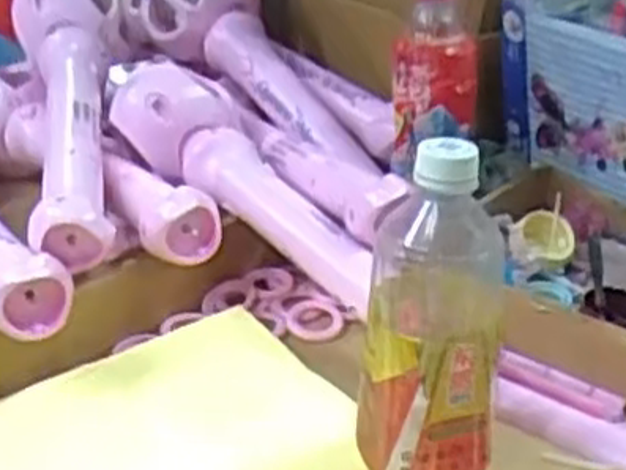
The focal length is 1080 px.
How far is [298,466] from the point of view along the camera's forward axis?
577mm

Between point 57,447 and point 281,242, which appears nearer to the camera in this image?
point 57,447

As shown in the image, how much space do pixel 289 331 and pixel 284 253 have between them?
0.197 feet

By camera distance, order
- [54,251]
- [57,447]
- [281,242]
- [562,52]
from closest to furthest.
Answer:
[57,447] → [54,251] → [281,242] → [562,52]

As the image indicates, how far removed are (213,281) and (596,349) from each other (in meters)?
0.263

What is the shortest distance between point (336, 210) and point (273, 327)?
0.088 meters

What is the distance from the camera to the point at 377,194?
0.684m

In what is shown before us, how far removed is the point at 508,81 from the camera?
876 millimetres

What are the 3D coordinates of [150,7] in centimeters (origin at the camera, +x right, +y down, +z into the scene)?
(-13.1, -18.5, 90.3)

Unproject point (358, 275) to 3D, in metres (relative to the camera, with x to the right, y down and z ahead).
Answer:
(0.029, 0.026, 0.692)

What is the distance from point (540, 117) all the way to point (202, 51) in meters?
0.279

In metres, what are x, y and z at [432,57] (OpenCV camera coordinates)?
(0.085, -0.127, 0.767)

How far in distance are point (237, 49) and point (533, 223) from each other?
0.880ft

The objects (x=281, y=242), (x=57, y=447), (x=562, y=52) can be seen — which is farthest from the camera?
(x=562, y=52)

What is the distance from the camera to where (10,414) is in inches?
23.87

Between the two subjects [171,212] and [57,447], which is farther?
[171,212]

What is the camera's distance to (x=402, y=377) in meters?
0.538

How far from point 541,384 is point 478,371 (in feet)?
0.371

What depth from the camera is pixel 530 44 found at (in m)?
0.841

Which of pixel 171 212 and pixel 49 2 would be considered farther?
pixel 49 2

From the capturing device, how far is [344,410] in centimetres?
62.8

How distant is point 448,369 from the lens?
0.529 meters

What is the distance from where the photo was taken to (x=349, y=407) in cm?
63.0
